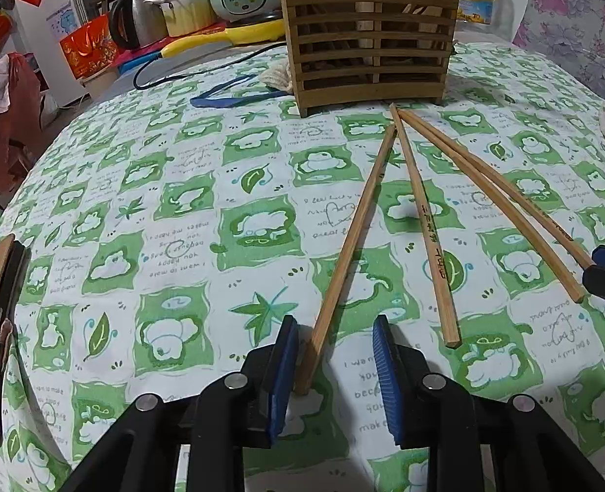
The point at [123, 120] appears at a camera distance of 12.2 inches.
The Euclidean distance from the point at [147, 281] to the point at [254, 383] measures 4.1 inches.
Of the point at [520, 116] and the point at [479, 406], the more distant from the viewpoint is the point at [520, 116].
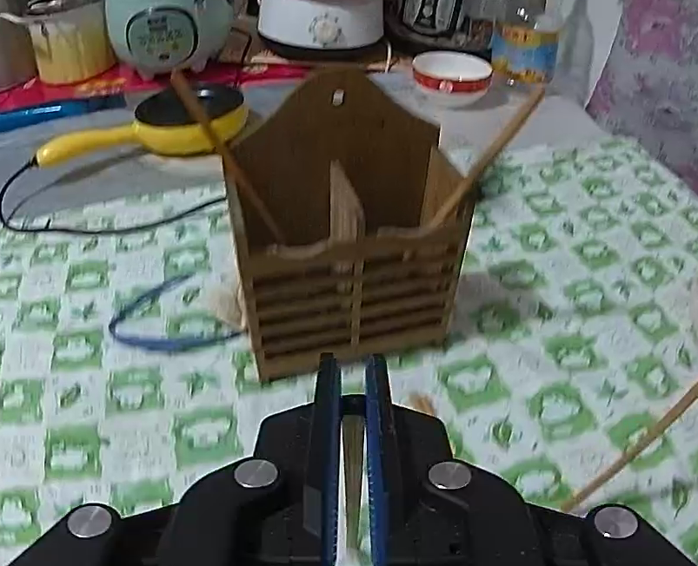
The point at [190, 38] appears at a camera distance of 29.7 inches.
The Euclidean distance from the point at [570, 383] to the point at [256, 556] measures 13.7 inches.
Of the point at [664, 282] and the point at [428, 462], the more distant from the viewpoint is the point at [664, 282].
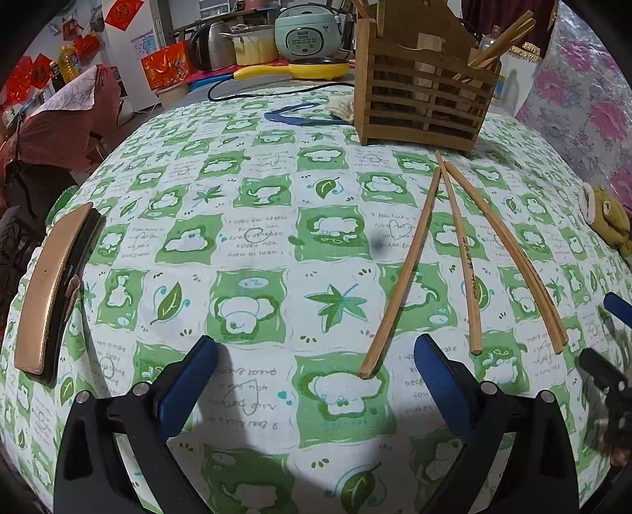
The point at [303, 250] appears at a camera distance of 5.7 inches.
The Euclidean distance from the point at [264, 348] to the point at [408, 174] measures 7.2 inches.
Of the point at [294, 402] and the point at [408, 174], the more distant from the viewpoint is the point at [408, 174].
